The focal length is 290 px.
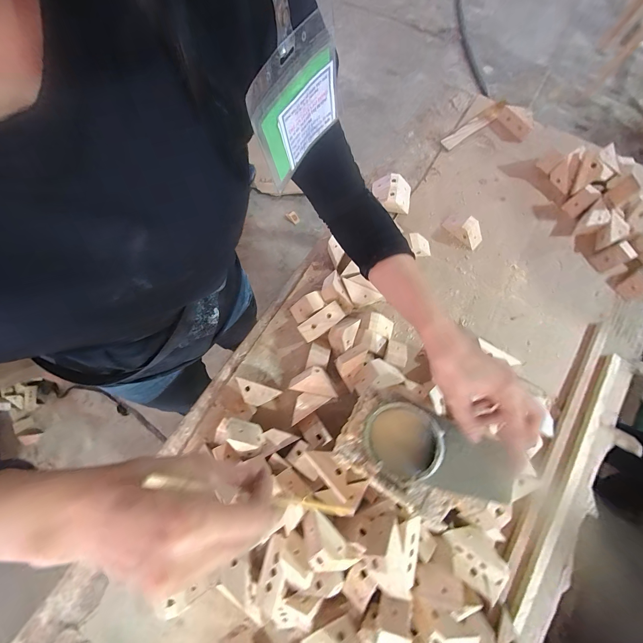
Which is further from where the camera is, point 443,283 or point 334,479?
point 443,283

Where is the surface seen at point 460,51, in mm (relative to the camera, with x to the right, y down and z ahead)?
(992, -1923, 2049)

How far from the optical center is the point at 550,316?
571mm

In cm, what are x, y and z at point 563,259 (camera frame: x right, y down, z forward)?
(50.8, -13.1, 60.3)

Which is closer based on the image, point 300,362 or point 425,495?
point 425,495

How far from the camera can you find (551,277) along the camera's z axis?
0.591 metres

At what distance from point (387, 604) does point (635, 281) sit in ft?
2.423

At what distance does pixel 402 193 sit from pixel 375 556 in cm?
64.6

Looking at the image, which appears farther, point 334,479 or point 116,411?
point 116,411

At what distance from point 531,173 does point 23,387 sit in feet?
6.665

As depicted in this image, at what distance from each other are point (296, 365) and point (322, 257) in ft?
0.764

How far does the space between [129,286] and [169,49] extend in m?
0.145

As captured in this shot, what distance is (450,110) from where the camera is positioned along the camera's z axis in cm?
73.4

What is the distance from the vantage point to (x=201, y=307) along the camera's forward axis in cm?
41.5

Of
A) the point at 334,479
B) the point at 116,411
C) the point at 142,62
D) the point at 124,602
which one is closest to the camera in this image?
the point at 142,62

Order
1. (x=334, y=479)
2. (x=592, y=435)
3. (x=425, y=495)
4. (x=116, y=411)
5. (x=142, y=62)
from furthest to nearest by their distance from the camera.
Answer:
(x=116, y=411) > (x=592, y=435) > (x=334, y=479) > (x=425, y=495) > (x=142, y=62)

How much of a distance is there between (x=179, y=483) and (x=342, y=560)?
11.52 inches

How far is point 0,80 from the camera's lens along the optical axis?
131 millimetres

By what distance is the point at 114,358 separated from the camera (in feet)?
1.205

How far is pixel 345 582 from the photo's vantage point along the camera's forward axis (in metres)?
0.398

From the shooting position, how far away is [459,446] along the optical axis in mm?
323

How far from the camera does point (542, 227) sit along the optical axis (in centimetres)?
63.5

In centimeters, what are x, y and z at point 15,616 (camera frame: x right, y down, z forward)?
(-122.9, 118.4, 115.6)
